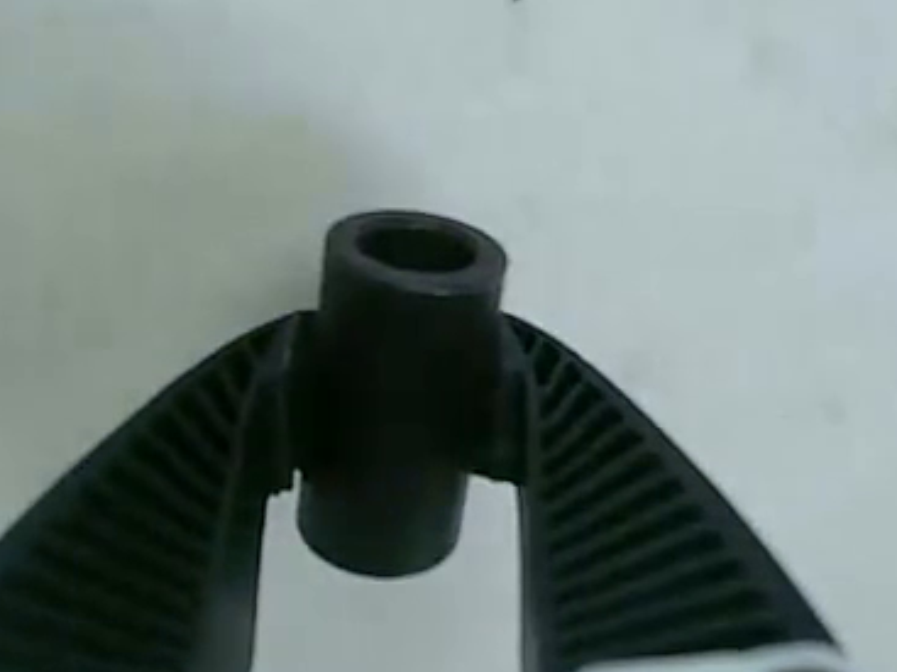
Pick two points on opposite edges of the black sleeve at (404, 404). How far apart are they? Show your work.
Actual size ≈ 4.1 cm
Edges: (374, 574), (439, 216)
Size in the image = √((439 - 374)² + (574 - 216)²) = 364 px
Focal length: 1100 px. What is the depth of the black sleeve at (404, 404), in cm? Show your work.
Distance = focal length × actual size / size in the image = 1100 × 4.1 / 364 = 12.4 cm
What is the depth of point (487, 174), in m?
0.130
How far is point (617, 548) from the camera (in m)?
0.094
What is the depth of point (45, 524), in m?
0.094
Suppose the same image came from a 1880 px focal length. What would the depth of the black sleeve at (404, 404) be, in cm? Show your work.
Distance = focal length × actual size / size in the image = 1880 × 4.1 / 364 = 21.2 cm
